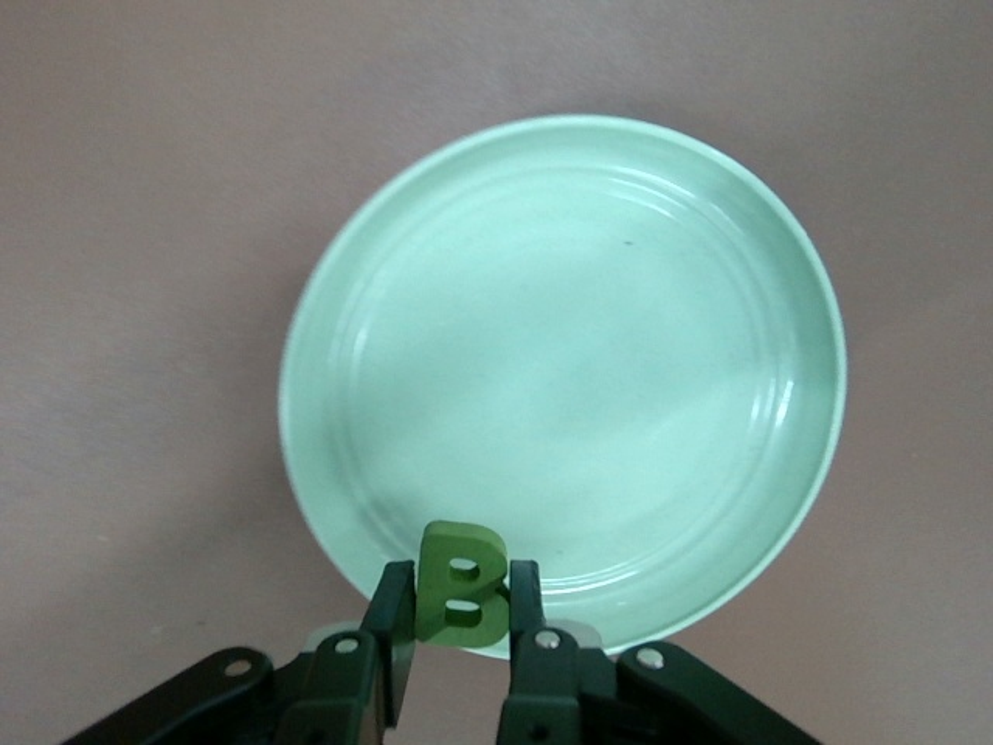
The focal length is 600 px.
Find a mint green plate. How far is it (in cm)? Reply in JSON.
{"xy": [567, 342], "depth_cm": 22.3}
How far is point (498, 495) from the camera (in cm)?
23.7
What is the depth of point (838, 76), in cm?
20.8
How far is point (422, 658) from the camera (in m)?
0.259
